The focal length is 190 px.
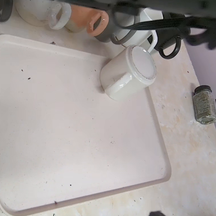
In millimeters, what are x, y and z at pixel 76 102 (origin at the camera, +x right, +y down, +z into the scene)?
(-62, -11, 361)

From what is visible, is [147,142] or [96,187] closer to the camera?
[96,187]

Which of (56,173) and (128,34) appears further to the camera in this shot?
(128,34)

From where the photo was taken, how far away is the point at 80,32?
0.44 meters

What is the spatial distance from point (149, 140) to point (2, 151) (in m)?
0.33

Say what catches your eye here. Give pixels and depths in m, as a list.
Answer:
- white mug (128, 74): 0.375 m
- tray (48, 133): 0.298 m

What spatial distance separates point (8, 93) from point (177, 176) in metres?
0.42

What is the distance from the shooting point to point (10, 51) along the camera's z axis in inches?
11.77

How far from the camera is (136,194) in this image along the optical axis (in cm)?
38.7

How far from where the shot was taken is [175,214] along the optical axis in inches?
17.53

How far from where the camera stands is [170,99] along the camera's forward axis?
1.965ft

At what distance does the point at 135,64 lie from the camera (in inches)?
14.92

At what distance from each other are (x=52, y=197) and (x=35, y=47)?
0.810 feet

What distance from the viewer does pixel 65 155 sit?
1.006 ft

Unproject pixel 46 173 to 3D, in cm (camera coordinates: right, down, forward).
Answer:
(-9.5, 9.4, 27.2)

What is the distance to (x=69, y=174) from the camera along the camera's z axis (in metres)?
0.30

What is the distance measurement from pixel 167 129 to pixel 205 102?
190 mm
